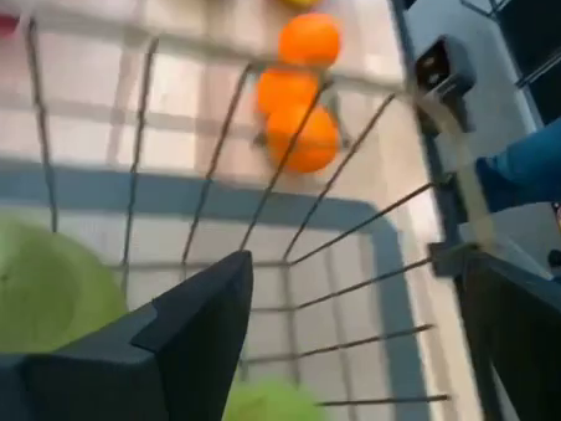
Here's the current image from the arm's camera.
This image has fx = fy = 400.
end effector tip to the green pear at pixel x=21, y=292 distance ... 9.3cm
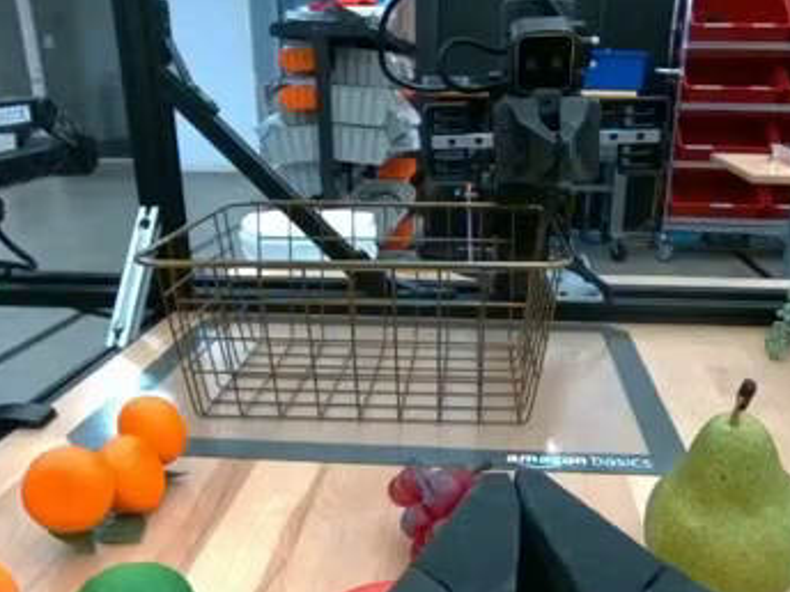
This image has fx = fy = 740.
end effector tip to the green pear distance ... 24.5cm
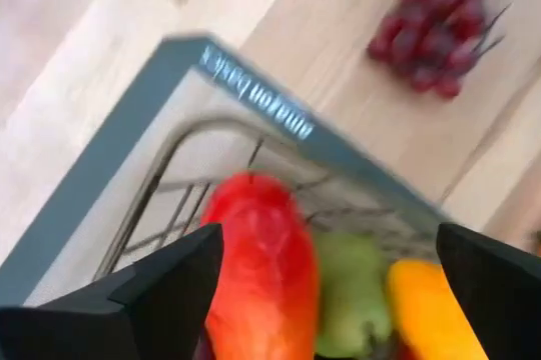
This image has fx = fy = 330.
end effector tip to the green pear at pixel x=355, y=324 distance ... 7.1cm
